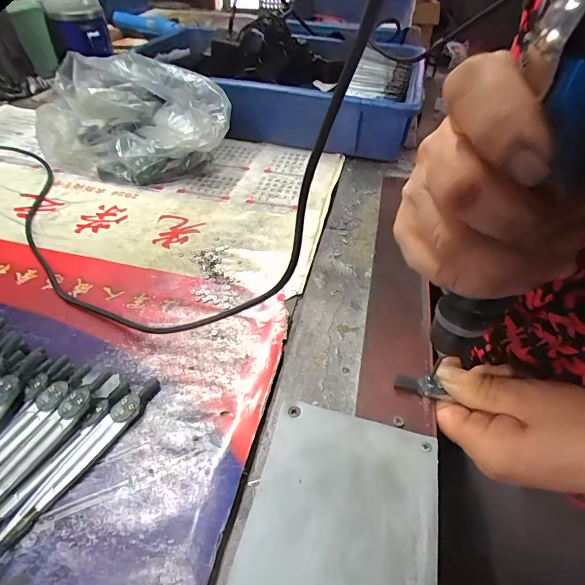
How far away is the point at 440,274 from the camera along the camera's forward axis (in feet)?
0.552

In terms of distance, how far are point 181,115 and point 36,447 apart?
360 millimetres

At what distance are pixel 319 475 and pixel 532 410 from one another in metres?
0.120

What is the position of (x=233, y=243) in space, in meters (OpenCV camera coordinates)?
(-0.057, -0.047, 0.365)

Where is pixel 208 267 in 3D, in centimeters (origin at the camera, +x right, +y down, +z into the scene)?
(-7.5, -2.3, 33.8)

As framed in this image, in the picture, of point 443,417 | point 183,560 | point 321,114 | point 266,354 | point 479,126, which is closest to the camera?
point 479,126

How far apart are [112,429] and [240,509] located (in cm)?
9.1

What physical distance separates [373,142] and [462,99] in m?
0.381

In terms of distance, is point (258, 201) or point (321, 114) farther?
point (321, 114)

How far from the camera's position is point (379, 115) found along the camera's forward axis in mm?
462

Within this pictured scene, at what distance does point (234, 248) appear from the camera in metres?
0.358

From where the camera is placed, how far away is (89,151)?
0.436 meters

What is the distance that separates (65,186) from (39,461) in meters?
0.330

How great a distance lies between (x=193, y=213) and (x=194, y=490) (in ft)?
0.899

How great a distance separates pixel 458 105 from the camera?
132 millimetres

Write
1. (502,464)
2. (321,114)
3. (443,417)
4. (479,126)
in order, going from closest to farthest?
(479,126), (502,464), (443,417), (321,114)

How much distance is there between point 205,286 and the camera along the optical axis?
32.3cm

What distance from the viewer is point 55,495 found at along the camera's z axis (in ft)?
0.663

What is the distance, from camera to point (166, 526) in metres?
0.197

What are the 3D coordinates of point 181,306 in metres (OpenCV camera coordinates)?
(-0.090, 0.011, 0.306)

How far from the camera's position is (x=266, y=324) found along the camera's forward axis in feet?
0.966

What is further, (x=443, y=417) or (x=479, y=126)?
(x=443, y=417)

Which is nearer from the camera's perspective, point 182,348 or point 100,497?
point 100,497
